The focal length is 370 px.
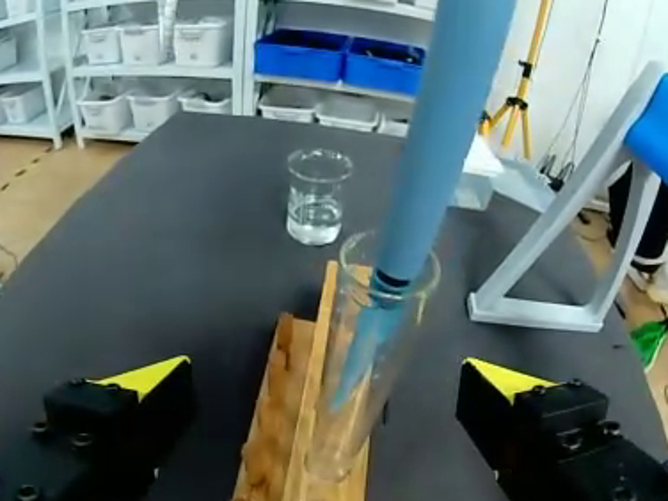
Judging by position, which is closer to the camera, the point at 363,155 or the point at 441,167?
the point at 441,167

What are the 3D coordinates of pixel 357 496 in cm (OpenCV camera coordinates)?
(1.1, 10.8, 13.8)

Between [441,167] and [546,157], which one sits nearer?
[441,167]

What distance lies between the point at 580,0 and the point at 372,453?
2567mm

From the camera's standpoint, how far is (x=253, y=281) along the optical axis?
345mm

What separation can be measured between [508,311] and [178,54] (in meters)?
1.903

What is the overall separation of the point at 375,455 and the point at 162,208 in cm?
35.1

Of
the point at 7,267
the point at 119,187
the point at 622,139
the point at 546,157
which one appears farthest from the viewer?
the point at 546,157

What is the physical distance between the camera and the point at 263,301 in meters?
0.329

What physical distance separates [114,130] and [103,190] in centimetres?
187.5

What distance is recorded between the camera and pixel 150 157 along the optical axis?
0.501 meters

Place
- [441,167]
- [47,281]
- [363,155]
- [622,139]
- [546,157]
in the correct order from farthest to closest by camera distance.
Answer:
[546,157]
[363,155]
[47,281]
[622,139]
[441,167]

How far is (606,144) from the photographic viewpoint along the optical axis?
0.213 meters

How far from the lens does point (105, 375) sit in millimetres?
243

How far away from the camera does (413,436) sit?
245 millimetres

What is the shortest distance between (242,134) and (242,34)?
128.9 centimetres

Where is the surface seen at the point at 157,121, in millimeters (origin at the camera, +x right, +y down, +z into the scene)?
(-1010, -727, 1883)

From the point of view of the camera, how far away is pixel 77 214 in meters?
0.383

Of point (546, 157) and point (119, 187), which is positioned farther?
point (546, 157)

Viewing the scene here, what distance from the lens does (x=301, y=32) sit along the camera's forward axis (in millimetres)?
1906

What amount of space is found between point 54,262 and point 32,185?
6.550ft

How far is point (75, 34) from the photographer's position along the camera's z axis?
5.873ft

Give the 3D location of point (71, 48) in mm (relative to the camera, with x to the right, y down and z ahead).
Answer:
(-1620, -1222, 1642)
